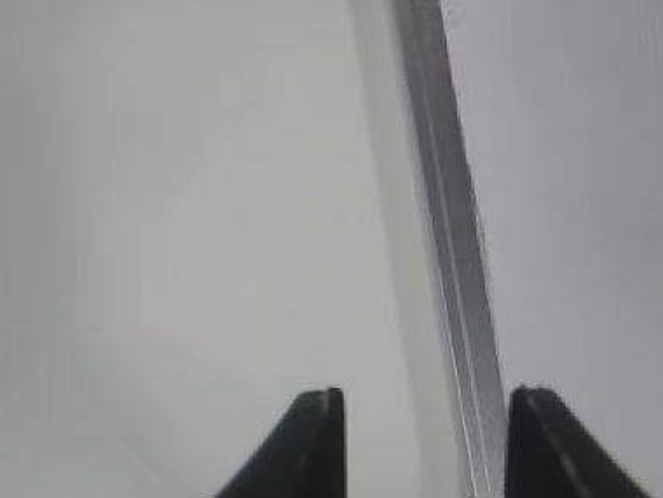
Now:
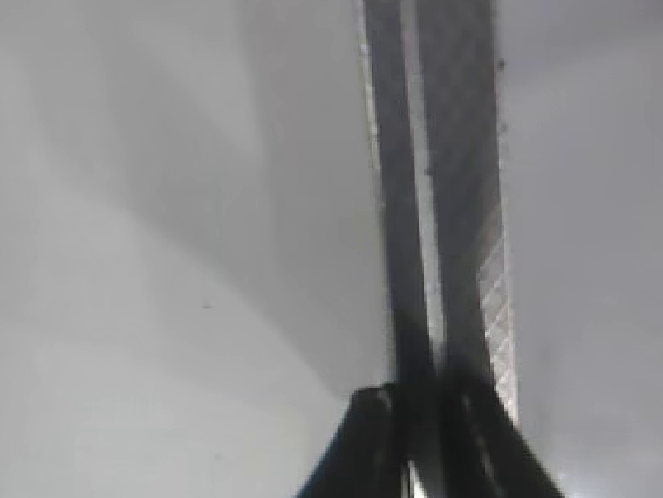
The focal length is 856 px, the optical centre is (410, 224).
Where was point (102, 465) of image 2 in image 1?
[264, 0]
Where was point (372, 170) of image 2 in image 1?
out of view
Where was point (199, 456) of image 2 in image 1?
out of view
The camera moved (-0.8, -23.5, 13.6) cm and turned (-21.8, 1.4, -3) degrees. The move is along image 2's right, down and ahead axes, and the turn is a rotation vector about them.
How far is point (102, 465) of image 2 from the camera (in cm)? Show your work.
Match in image 1: (264, 0)
Lens distortion: small
Without the rotation = (264, 0) rotated by (21.8, -1.4, 3) degrees = (234, -421)
Disparity in y = -421 - 465 = -886 px
Pixels from centre = -421 - 224 = -645 px
Depth = (focal length × move down - pixels from centre × move ahead) / disparity = (856 × (-23.5) - (-645) × 13.6) / (-886) = (-20116 - (-8772)) / (-886) = -11344 / (-886) = 12.8 cm
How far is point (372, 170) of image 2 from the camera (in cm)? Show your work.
Match in image 1: out of view, so can't triangulate
Depth ≈ 11.2 cm
